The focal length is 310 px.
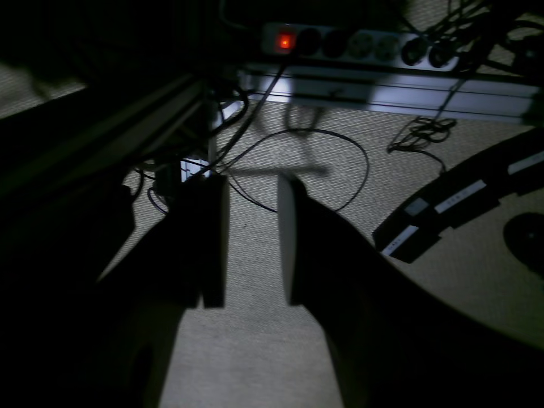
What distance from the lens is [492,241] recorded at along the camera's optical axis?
0.793 metres

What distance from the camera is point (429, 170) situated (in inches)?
28.49

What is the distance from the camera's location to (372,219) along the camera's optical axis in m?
0.804

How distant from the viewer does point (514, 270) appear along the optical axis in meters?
0.836

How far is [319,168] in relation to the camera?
730 mm

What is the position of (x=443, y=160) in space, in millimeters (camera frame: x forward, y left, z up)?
(713, -375, 96)

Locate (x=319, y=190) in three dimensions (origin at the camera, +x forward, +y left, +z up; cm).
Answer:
(76.2, -11.2, 3.2)

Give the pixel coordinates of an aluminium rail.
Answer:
[395,96]

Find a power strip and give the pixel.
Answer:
(285, 41)

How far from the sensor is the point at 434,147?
0.697 meters

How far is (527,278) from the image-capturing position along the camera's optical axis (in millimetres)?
847

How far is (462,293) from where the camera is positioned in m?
0.885
